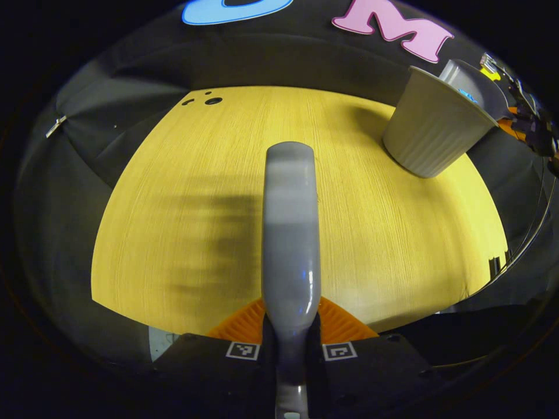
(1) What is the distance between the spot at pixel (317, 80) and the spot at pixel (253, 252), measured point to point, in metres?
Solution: Somewhere around 0.635 metres.
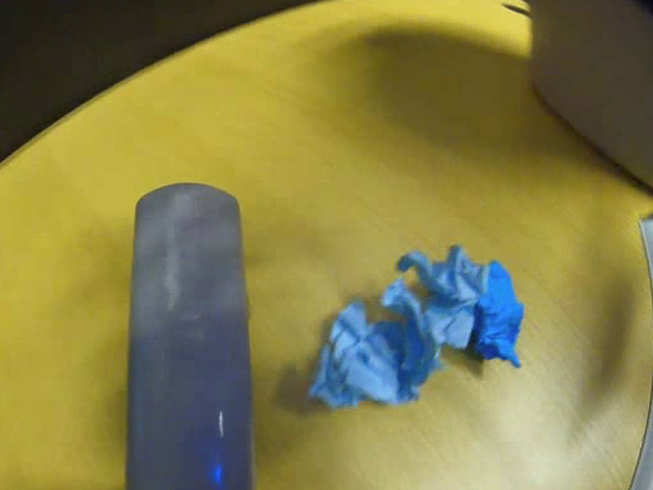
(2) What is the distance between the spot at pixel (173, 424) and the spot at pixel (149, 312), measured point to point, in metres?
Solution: Somewhere around 0.039 metres.
